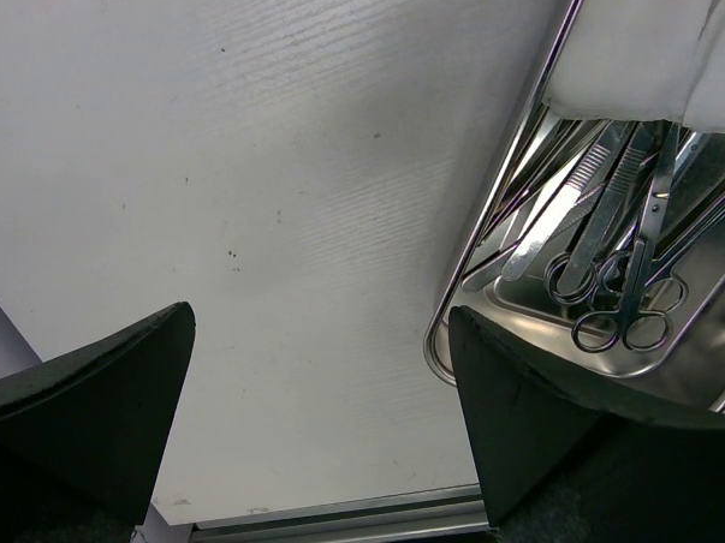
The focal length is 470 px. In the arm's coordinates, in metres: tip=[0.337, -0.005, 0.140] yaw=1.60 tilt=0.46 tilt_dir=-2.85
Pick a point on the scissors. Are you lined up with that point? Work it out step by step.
Scissors: at (622, 317)
Going straight down, the gripper lands at: (361, 196)
Gap right in the picture ≈ 0.147 m
Gap up in the picture ≈ -0.060 m
Picture right, in the arm's axes = (cos(yaw), sin(yaw)) = (cos(1.60), sin(1.60)) = (-0.029, 1.000)
Picture up, in the arm's axes = (-sin(yaw), cos(yaw)) = (-1.000, -0.029)
Move = gap right × picture right + gap up × picture up = 0.147 × (-0.029, 1.000) + (-0.060) × (-1.000, -0.029) = (0.056, 0.149) m
Target = tip + move = (0.337, -0.005) + (0.056, 0.149) = (0.393, 0.144) m
Distance to move = √(0.056² + 0.149²) = 0.159 m
Lined up (within 0.02 m)? 0.159 ≥ 0.02, so no
